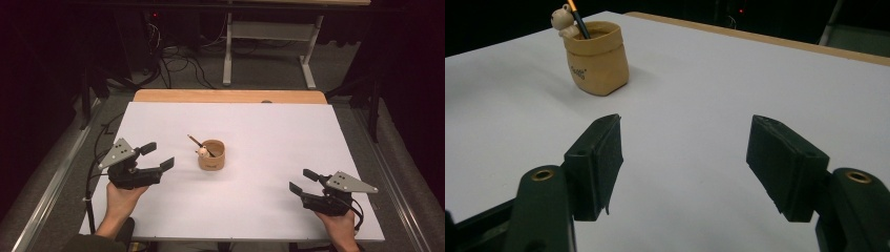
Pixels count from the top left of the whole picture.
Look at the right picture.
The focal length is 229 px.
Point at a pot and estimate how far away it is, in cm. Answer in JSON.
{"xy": [597, 58], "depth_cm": 27.5}
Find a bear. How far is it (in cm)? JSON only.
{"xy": [564, 21], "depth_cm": 27.3}
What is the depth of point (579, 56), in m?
0.275
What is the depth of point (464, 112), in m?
0.296
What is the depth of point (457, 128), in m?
0.271
